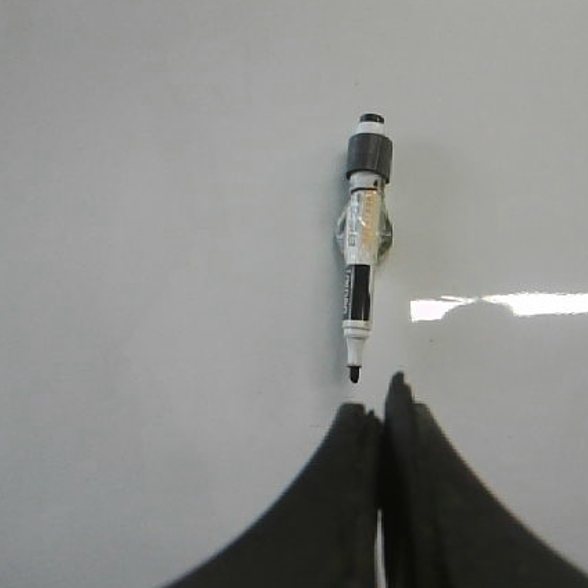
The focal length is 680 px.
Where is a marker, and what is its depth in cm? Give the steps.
Position in the image: (362, 226)
Endpoints: (364, 115), (364, 344)
Size in pixels = 344 - 115 = 229 px
Physical size ~ 11.8 cm
Distance from the camera = focal length * physical size / size in pixels = 680 * 11.8 / 229 = 35.0 cm
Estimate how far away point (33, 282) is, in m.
0.364
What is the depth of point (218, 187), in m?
0.371
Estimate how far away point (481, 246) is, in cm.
36.7
